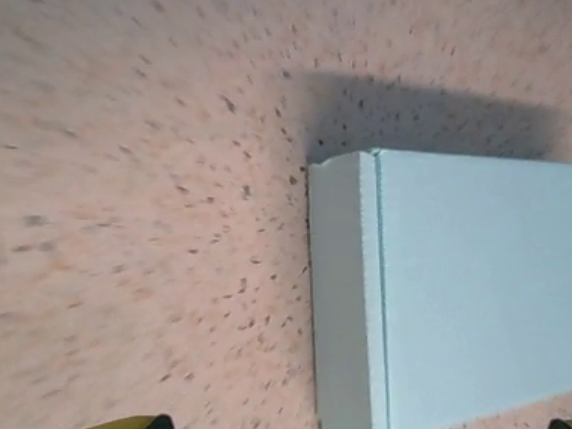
Relative to the camera, the box at column 470, row 294 sits at a depth of 216mm.
The 3D distance between the spot at pixel column 228, row 250 and the box at column 470, row 294 comes to 92mm.
The depth at the spot at pixel column 243, row 208 is 222mm.
Relative to the camera, the spot at pixel column 428, row 63 sits at a depth of 270mm.
The z-distance from the camera to the spot at pixel column 511, row 396 is 224mm.
Taking depth into account, the spot at pixel column 243, row 208 and the spot at pixel column 511, row 396 are 130mm apart.
